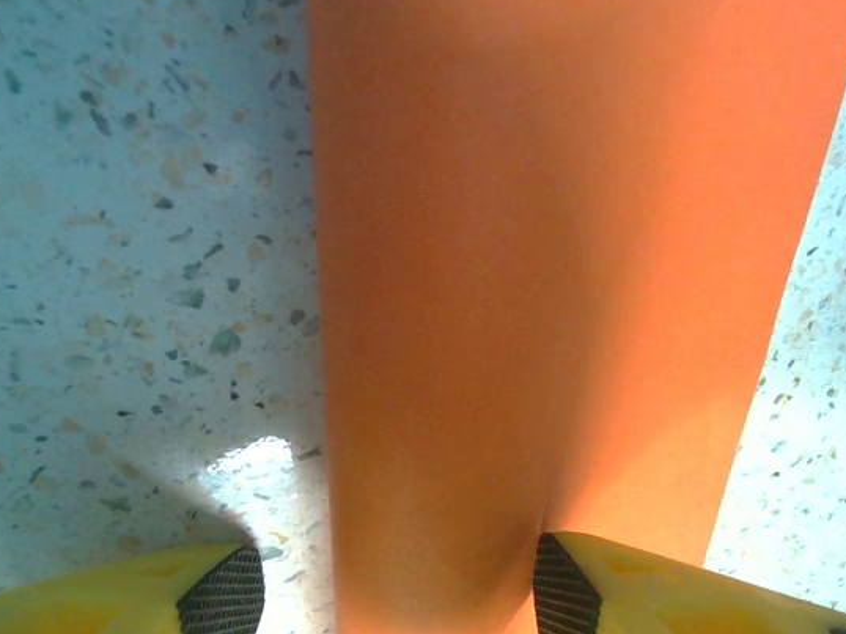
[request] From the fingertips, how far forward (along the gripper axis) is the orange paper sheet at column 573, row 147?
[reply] approximately 14 millimeters
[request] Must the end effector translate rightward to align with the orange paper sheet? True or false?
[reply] true
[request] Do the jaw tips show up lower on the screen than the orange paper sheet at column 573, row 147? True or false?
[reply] true
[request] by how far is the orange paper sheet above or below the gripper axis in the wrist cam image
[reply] up 59 millimeters
